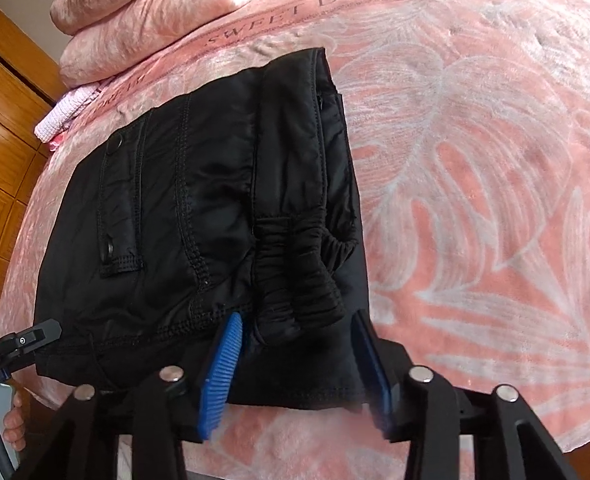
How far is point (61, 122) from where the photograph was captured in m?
0.669

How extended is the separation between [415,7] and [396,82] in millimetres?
171

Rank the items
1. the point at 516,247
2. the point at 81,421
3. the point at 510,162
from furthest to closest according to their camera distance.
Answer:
the point at 510,162
the point at 516,247
the point at 81,421

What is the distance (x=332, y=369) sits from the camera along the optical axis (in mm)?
137

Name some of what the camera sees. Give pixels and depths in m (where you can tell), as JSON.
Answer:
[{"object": "pants", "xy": [217, 226]}, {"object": "elastic cuff", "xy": [300, 261], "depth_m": 0.149}, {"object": "bed", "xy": [516, 177], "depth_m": 0.157}]

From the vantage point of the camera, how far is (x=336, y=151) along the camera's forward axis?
17.5 centimetres

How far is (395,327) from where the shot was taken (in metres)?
0.155

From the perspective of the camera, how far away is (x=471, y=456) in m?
0.100

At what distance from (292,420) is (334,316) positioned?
0.070 metres

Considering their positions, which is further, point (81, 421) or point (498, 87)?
point (498, 87)

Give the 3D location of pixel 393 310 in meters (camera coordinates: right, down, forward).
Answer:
(0.055, 0.040, 0.160)

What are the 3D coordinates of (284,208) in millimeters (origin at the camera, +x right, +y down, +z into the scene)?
(-5, -17, 160)

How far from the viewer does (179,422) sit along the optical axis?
2.38 inches

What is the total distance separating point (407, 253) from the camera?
0.171 metres

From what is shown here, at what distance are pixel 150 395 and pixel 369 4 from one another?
458mm

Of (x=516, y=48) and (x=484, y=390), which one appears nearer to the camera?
(x=484, y=390)

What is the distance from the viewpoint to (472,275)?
0.148 meters

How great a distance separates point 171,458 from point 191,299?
0.120m
